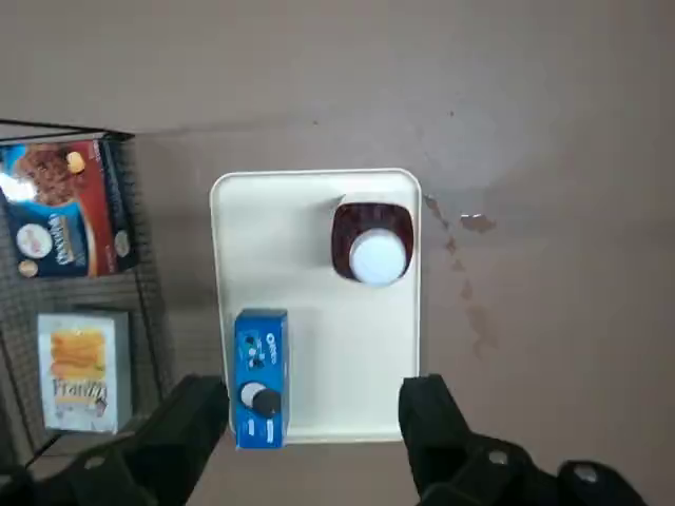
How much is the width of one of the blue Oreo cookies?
Best guess: 6.5 centimeters.
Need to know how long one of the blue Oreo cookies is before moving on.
18.1 centimeters.
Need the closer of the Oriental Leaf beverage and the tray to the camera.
It looks like the Oriental Leaf beverage is nearer.
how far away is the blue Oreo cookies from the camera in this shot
51.2 centimeters from the camera.
